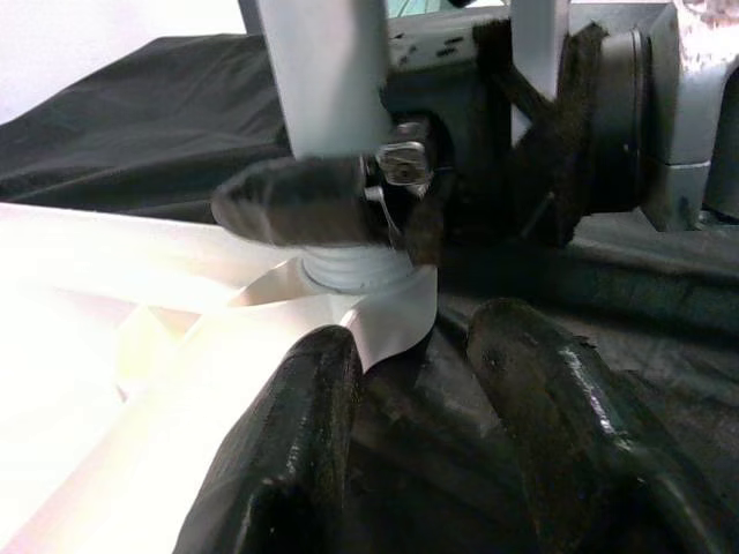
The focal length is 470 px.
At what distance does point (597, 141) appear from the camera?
10.6 cm

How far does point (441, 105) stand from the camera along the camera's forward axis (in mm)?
112

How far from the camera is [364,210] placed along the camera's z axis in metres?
0.12

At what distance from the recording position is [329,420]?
0.07 metres

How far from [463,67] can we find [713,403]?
0.15 metres

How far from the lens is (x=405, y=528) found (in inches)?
6.01

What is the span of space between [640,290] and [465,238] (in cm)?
12.6

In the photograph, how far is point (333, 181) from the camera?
12.1 cm

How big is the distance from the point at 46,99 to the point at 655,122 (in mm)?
612

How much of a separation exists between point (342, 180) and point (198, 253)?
11.6 cm

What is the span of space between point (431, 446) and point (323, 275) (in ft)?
0.24

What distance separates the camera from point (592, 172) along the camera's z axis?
11.0 cm

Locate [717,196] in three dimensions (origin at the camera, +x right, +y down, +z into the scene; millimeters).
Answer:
(75, -17, 102)

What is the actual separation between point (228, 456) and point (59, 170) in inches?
15.79

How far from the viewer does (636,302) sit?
0.674ft

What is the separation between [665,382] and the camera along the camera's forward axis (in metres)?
0.18

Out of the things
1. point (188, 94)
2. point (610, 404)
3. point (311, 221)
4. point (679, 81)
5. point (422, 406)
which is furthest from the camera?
point (188, 94)

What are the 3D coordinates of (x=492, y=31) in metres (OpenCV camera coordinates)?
(0.026, -0.055, 0.105)

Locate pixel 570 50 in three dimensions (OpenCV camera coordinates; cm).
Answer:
(4.1, -4.8, 9.8)

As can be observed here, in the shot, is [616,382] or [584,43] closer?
[616,382]

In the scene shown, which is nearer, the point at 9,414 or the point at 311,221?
the point at 311,221

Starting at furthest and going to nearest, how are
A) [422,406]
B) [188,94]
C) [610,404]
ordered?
[188,94]
[422,406]
[610,404]

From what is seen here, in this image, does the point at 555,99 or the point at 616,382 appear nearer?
the point at 616,382
